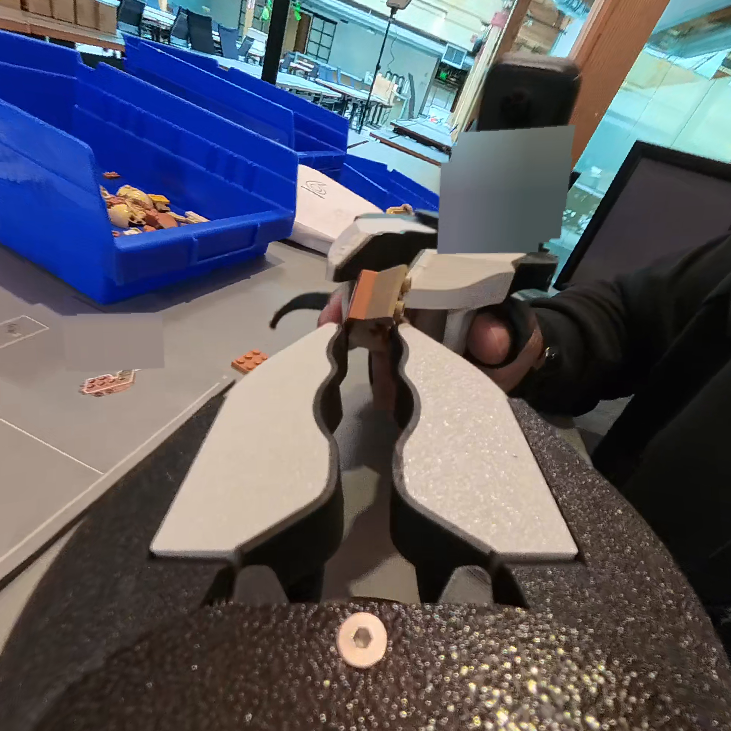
Report the depth value at the spot at (591, 278). In cm, please. A rough figure will do. -> 84
Could you work out the distance between the spot at (33, 305) and the spot at (344, 484) (cm)? A rough figure will do. -> 22
Between the spot at (344, 484) and the spot at (684, 308), which is at greater depth? -> spot at (684, 308)
Tell me if the spot at (122, 191) is nearer to the camera than 60 cm. True or false? -> true
Which has the lower depth value, the spot at (33, 305) or the spot at (337, 126)? -> spot at (33, 305)
Tell me the distance from the camera to the spot at (147, 217). In cm, please. A rough figure will do. -> 37
